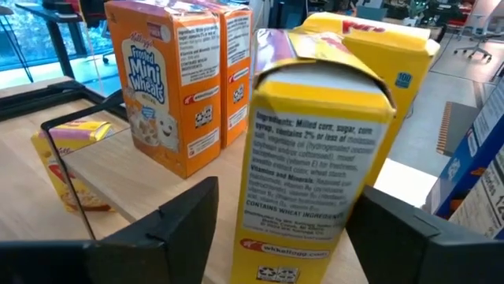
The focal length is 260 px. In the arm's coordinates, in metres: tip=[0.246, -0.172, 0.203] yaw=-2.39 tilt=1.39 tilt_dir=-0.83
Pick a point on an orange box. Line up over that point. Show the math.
Orange box: at (165, 35)
Going straight down, the gripper lands at: (281, 185)
Error right in the image: about -0.068 m
Error up in the image: about 0.080 m
Image right, in the arm's axes = (cos(yaw), sin(yaw)) = (cos(-2.39), sin(-2.39)) = (-0.731, -0.683)
Image up, in the arm's axes = (-sin(yaw), cos(yaw)) = (0.683, -0.731)
Move = error right * image right + error up * image up = -0.068 * (-0.731, -0.683) + 0.080 * (0.683, -0.731) = (0.104, -0.012) m
Target = tip + move = (0.246, -0.172) + (0.104, -0.012) = (0.350, -0.184) m
Distance to move = sqrt(0.104^2 + (-0.012)^2) = 0.105 m
Lined up before the move (within 0.02 m)? 0.105 >= 0.02, so no
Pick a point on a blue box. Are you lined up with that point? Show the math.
Blue box: at (482, 142)
Going straight down, the gripper lands at: (281, 185)
Error right in the image: about 0.113 m
Error up in the image: about 0.035 m
Image right, in the arm's axes = (cos(yaw), sin(yaw)) = (cos(-2.39), sin(-2.39)) = (-0.731, -0.683)
Image up, in the arm's axes = (-sin(yaw), cos(yaw)) = (0.683, -0.731)
Move = error right * image right + error up * image up = 0.113 * (-0.731, -0.683) + 0.035 * (0.683, -0.731) = (-0.059, -0.103) m
Target = tip + move = (0.246, -0.172) + (-0.059, -0.103) = (0.187, -0.275) m
Distance to move = sqrt((-0.059)^2 + (-0.103)^2) = 0.119 m
Lined up (within 0.02 m)? 0.119 >= 0.02, so no
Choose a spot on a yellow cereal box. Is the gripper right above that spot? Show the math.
Yellow cereal box: at (75, 134)
Going straight down, the gripper lands at: (281, 185)
Error right in the image: about -0.212 m
Error up in the image: about 0.168 m
Image right, in the arm's axes = (cos(yaw), sin(yaw)) = (cos(-2.39), sin(-2.39)) = (-0.731, -0.683)
Image up, in the arm's axes = (-sin(yaw), cos(yaw)) = (0.683, -0.731)
Move = error right * image right + error up * image up = -0.212 * (-0.731, -0.683) + 0.168 * (0.683, -0.731) = (0.270, 0.022) m
Target = tip + move = (0.246, -0.172) + (0.270, 0.022) = (0.516, -0.150) m
Distance to move = sqrt(0.270^2 + 0.022^2) = 0.271 m
Lined up (within 0.02 m)? 0.271 >= 0.02, so no
